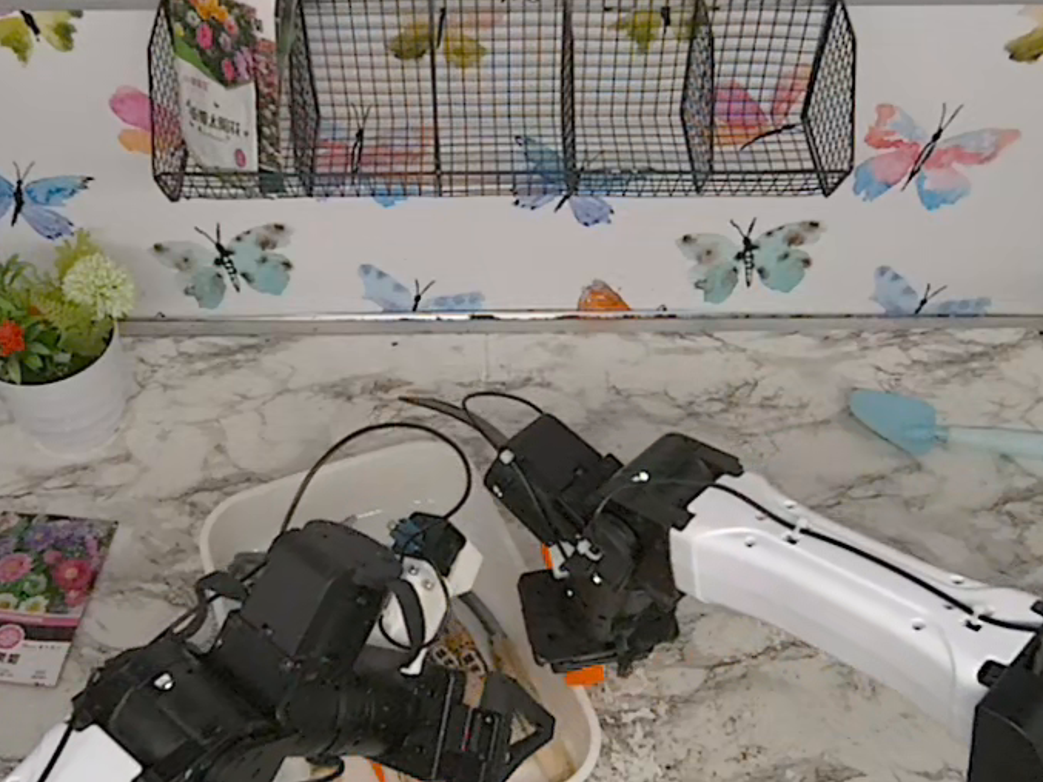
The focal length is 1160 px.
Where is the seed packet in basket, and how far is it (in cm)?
(225, 23), 88.7 cm
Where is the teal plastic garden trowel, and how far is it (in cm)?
(914, 421), 115.2 cm
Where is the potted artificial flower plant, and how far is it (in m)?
(45, 347), 1.022 m
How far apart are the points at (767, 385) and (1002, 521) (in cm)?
25.5
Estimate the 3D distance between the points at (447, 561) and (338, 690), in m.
0.110
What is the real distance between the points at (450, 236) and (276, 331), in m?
0.212
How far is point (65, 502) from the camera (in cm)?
109.1
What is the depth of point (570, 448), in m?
0.715
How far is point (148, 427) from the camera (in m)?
1.158
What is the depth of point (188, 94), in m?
0.951
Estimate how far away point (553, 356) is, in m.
1.210
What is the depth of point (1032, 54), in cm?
103.9
